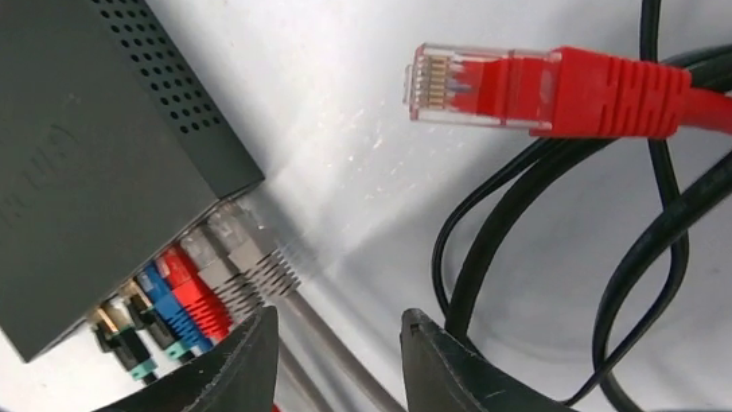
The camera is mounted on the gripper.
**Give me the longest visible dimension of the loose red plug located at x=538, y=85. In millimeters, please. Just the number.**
45

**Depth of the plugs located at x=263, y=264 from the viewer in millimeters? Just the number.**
166

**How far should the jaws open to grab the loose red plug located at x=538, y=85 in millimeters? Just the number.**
12

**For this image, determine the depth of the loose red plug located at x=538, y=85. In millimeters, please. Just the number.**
81

